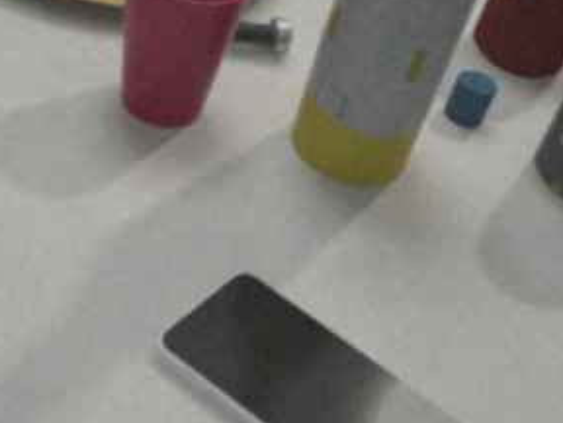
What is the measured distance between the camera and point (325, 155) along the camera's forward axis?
2.101 feet

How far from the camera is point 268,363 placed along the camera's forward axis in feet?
1.692

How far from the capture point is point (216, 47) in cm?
60.8

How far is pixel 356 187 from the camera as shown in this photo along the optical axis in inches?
25.54

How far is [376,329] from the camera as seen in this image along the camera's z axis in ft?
1.847

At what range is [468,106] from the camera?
28.15 inches

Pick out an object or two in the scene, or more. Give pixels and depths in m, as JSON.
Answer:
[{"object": "phone", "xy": [327, 408], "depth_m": 0.504}, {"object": "cup", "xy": [176, 28], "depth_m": 0.587}]
